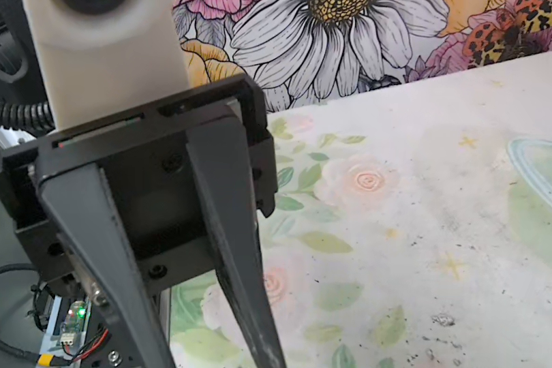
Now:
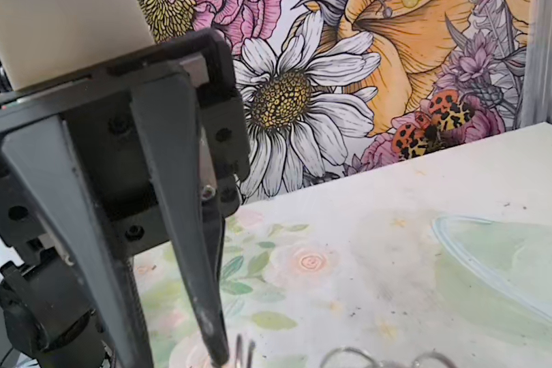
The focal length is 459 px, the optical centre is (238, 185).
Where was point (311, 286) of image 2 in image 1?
[367, 207]
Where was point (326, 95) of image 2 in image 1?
out of view
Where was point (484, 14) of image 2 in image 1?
out of view
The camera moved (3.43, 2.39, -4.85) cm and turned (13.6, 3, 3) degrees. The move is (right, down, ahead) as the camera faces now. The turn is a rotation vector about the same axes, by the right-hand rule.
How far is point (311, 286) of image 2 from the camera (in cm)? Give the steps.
Match in image 1: (367, 207)
Lens distortion: small, but non-square pixels can throw off triangulation
Depth ≈ 54.2 cm
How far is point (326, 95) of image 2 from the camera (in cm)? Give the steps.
Match in image 1: out of view, so can't triangulate
Depth ≈ 74.7 cm
